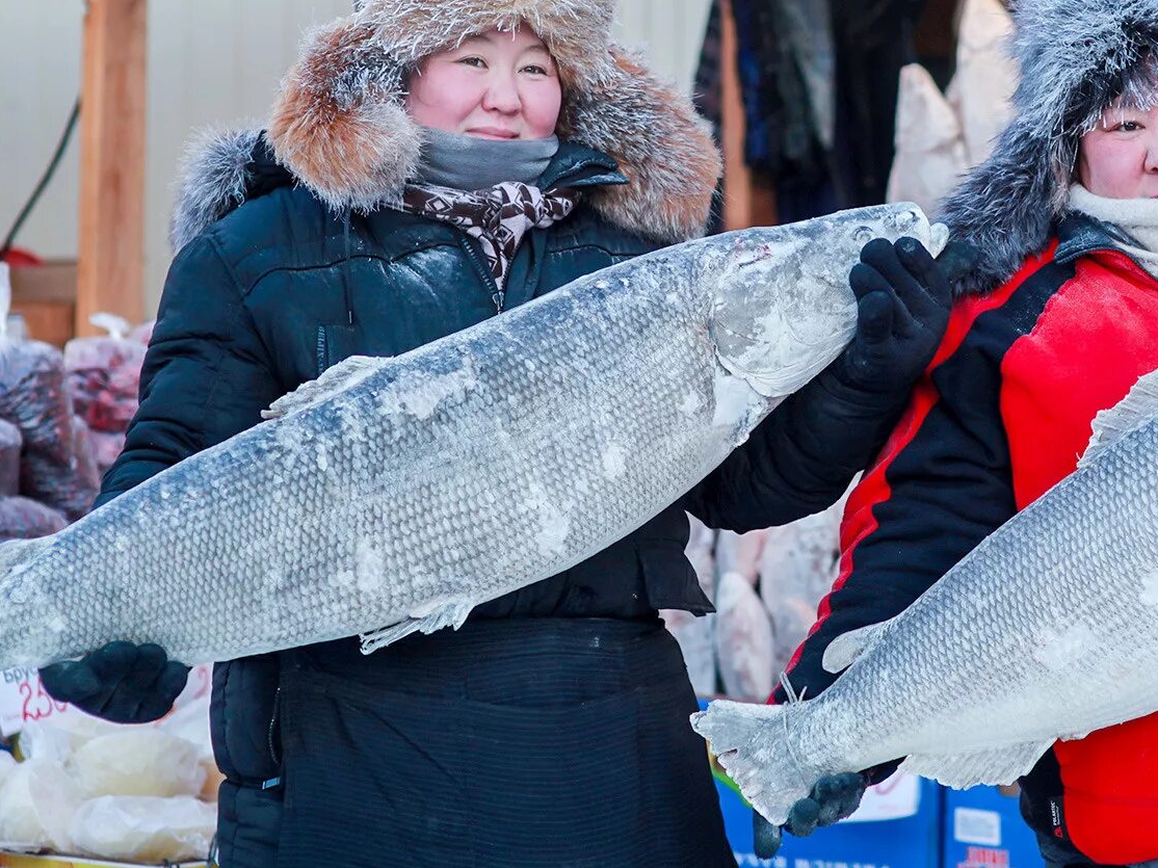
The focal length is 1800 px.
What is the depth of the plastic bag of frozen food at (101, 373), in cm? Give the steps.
Endpoints: (107, 312), (107, 432)
Actual size ≈ 31.0 cm
Size in the image = 432 - 312 = 120 px
Depth = focal length × actual size / size in the image = 1800 × 31.0 / 120 = 465.0 cm
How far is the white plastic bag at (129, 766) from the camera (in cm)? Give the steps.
Endpoints: (68, 764), (205, 764)
Actual size ≈ 27.1 cm
Size in the image = 205 - 68 = 137 px
Depth = focal length × actual size / size in the image = 1800 × 27.1 / 137 = 356.1 cm
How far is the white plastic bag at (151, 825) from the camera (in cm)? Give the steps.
Endpoints: (69, 827), (216, 830)
Actual size ≈ 27.6 cm
Size in the image = √((216 - 69)² + (830 - 827)²) = 147 px
Depth = focal length × actual size / size in the image = 1800 × 27.6 / 147 = 338.0 cm
